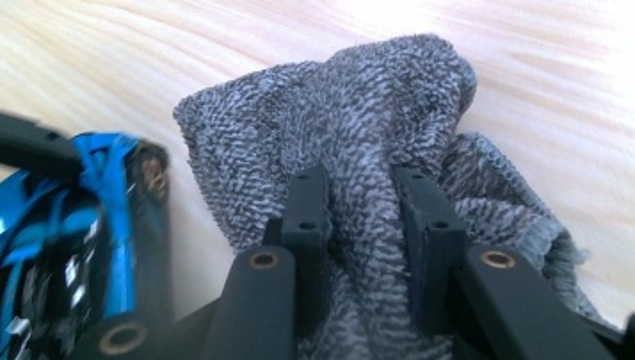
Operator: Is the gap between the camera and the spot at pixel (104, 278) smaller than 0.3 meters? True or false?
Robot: true
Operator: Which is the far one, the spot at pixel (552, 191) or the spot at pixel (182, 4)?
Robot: the spot at pixel (182, 4)
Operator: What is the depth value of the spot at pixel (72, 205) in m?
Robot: 0.142 meters
